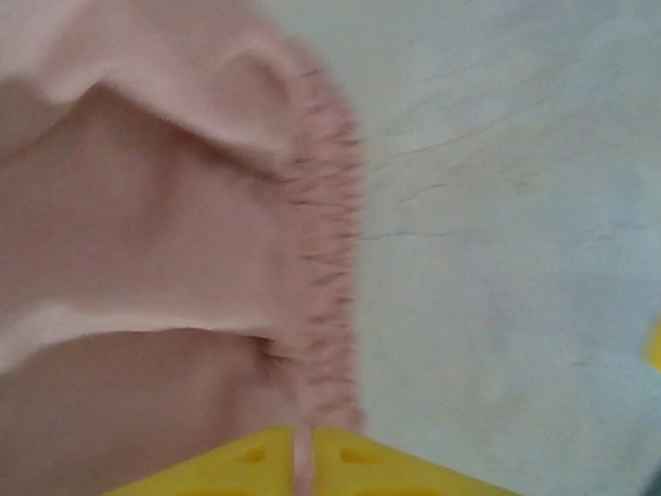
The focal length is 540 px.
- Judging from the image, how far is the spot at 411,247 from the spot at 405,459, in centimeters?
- About 14.0 cm.
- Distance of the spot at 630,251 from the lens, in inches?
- About 13.4 in.
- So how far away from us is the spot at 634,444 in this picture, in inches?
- About 13.8 in.
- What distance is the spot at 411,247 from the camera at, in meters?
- About 0.212 m.
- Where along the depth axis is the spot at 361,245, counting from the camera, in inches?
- About 7.7 in.
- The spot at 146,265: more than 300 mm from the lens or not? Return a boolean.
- False
